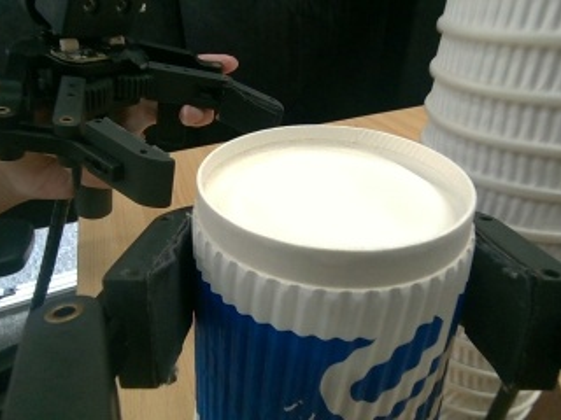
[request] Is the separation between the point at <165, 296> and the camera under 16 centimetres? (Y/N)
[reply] Y
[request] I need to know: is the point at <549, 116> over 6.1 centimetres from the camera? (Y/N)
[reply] Y
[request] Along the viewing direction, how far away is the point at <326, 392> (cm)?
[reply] 6.8 centimetres, roughly.
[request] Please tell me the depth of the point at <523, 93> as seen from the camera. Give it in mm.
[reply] Approximately 107 millimetres.
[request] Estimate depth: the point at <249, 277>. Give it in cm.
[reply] Somewhere near 6.5 centimetres.
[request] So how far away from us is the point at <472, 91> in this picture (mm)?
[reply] Looks like 119 millimetres.
